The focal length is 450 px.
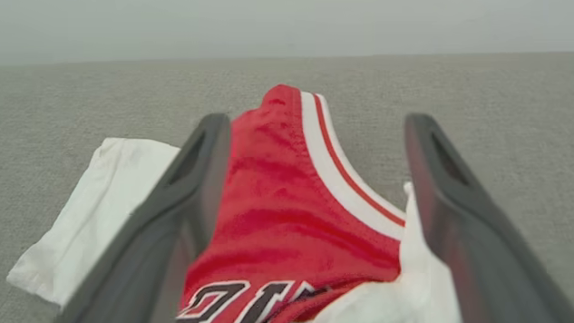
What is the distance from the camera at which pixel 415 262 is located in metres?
0.212

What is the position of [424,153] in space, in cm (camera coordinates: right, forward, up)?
(2.9, 9.1, 0.2)

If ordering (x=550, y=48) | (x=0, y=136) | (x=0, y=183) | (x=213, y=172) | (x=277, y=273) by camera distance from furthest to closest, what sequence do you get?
(x=550, y=48) > (x=0, y=136) > (x=0, y=183) > (x=277, y=273) > (x=213, y=172)

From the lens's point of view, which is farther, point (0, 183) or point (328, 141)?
point (0, 183)

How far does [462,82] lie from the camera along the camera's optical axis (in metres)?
0.384

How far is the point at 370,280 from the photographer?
20.6cm

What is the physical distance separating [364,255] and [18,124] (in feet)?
1.124

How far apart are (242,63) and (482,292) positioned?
1.392 feet

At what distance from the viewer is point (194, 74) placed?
0.452 m

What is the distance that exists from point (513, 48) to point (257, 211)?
1.643ft

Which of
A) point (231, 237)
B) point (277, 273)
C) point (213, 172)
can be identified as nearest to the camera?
point (213, 172)

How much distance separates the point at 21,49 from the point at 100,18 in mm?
163

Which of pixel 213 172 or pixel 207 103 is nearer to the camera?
pixel 213 172

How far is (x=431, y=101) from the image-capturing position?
36.4cm

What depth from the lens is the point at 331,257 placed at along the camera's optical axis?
0.214 meters

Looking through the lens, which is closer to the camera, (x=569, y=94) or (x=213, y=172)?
(x=213, y=172)

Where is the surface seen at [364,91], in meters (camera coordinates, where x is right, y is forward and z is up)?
(0.069, 0.386, 0.063)

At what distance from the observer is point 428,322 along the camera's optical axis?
0.193 m

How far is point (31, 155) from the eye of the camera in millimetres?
363

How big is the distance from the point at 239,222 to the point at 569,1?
53.5cm

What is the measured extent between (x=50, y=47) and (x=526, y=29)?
0.707 meters

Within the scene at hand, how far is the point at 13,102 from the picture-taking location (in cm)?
44.4

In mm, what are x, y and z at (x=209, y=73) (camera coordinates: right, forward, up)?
(-80, 453, 92)
